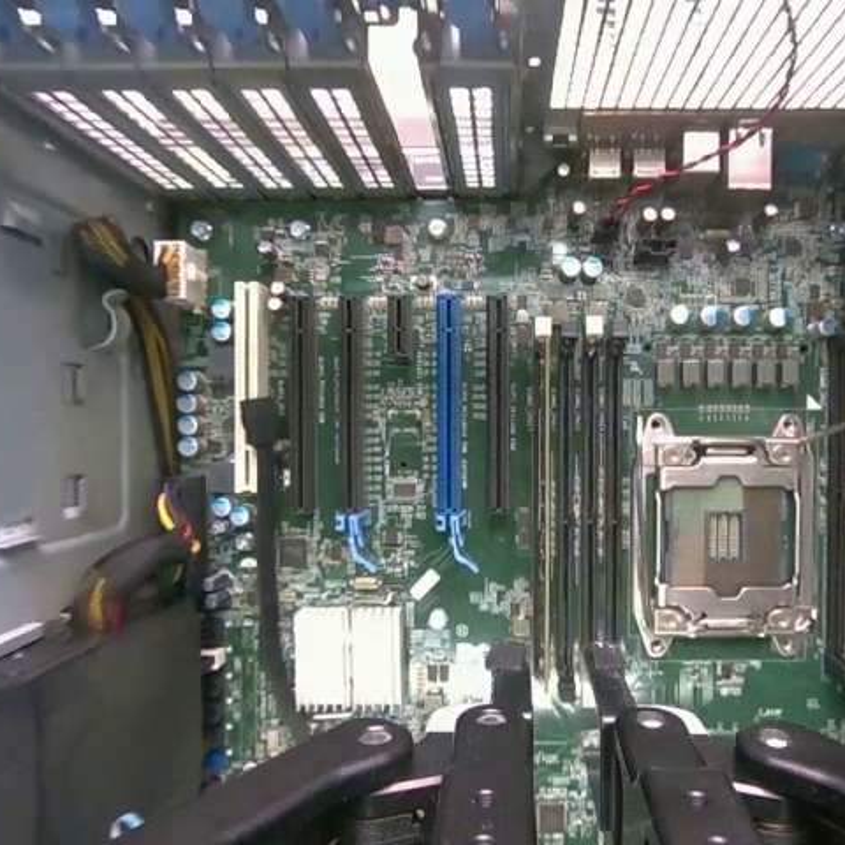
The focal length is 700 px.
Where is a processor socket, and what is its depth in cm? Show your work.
Position in the image: (724, 506)
Edges: (723, 437), (723, 636)
Span in pixels = 636 - 437 = 199 px
Physical span ≈ 8.5 cm
Depth = focal length · physical span / span in pixels = 700 · 8.5 / 199 = 29.9 cm
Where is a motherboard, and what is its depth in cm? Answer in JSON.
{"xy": [555, 405], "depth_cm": 29.6}
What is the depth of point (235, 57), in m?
0.186
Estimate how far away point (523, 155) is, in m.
0.286
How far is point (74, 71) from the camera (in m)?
0.189
